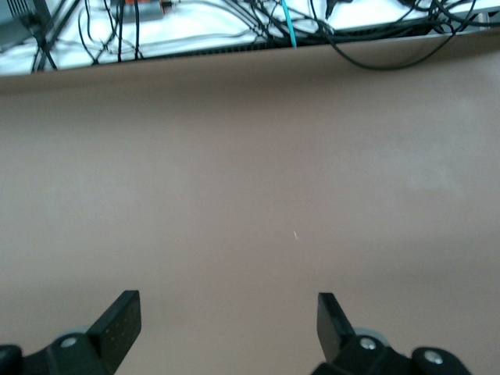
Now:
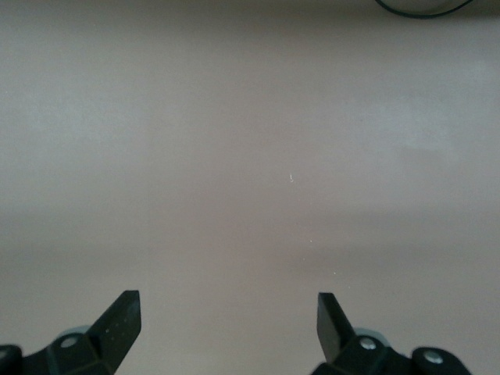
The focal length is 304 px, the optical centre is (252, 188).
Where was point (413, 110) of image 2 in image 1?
[407, 153]
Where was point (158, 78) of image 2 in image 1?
[159, 157]
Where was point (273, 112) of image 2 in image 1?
[269, 174]
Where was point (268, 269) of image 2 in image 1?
[285, 332]
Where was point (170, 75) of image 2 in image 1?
[170, 153]
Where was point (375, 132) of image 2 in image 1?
[372, 179]
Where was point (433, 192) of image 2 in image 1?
[445, 231]
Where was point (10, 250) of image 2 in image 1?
[31, 337]
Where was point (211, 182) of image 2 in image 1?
[217, 248]
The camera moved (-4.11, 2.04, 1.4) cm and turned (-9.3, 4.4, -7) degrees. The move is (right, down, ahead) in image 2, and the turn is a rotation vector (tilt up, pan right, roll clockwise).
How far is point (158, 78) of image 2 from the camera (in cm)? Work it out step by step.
Match in image 1: (159, 157)
Lens distortion: small
Without the rotation = (159, 157) rotated by (9.3, -4.4, 7) degrees = (137, 91)
Shift in x = 137 - 158 = -21 px
Pixels from centre = 137 - 252 = -115 px
Depth = (focal length · move right - pixels from centre · move ahead) / shift = (304 · (-4.11) - (-115) · 1.4) / (-21) = (-1249.44 - (-161)) / (-21) = -1088.44 / (-21) = 51.8 cm
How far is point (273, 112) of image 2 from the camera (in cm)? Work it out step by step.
Match in image 1: (269, 174)
Lens distortion: small
Without the rotation = (269, 174) rotated by (9.3, -4.4, 7) degrees = (250, 125)
Shift in x = 250 - 273 = -23 px
Pixels from centre = 250 - 252 = -2 px
Depth = (focal length · move right - pixels from centre · move ahead) / shift = (304 · (-4.11) - (-2) · 1.4) / (-23) = (-1249.44 - (-2.8)) / (-23) = -1246.64 / (-23) = 54.2 cm
